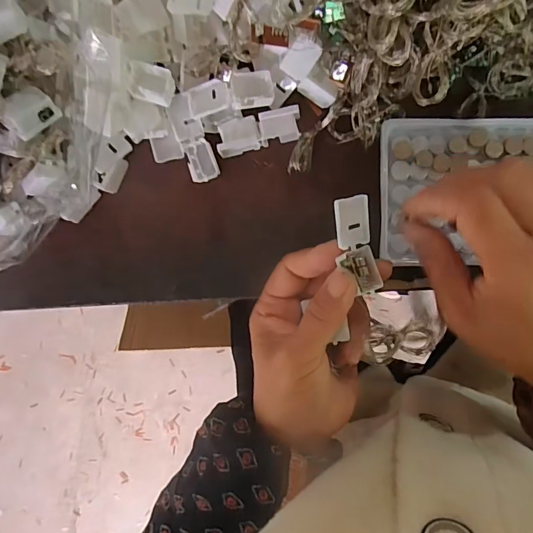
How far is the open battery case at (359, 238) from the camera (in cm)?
23.0
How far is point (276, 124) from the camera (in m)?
0.273
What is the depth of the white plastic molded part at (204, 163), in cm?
28.5
